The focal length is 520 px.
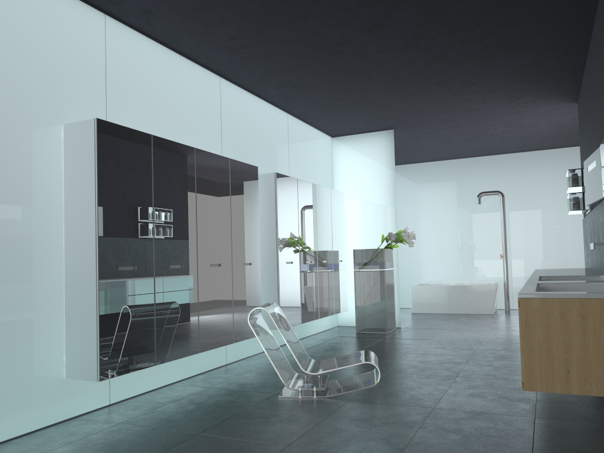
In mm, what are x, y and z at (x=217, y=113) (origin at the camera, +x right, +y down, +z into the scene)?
(-1097, -1622, 6823)

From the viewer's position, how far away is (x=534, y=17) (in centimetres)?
549

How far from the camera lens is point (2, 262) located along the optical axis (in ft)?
13.2

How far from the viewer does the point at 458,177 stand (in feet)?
43.3

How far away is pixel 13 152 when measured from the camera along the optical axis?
415 cm

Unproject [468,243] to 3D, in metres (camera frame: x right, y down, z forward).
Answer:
(4.14, 0.13, 13.04)

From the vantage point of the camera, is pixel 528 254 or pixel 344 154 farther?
pixel 528 254

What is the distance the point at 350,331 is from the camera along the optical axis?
9.52 m

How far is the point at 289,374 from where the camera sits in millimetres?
5384

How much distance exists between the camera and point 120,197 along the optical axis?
4.64m

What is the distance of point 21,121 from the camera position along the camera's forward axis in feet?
13.9

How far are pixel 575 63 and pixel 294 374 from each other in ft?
17.7

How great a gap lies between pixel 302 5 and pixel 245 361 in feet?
14.4

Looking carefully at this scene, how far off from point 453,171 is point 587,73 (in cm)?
657

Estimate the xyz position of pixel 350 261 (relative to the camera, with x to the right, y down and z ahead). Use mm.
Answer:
(945, 466, 10282)

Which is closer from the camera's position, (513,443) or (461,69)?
(513,443)

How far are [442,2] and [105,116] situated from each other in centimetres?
345

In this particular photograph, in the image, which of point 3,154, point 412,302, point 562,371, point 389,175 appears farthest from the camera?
point 412,302

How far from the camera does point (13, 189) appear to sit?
4137mm

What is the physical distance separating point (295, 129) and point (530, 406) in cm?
593

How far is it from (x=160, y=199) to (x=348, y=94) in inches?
151

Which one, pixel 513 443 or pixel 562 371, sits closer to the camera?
pixel 562 371

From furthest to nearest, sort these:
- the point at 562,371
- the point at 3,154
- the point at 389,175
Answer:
the point at 389,175 > the point at 3,154 > the point at 562,371
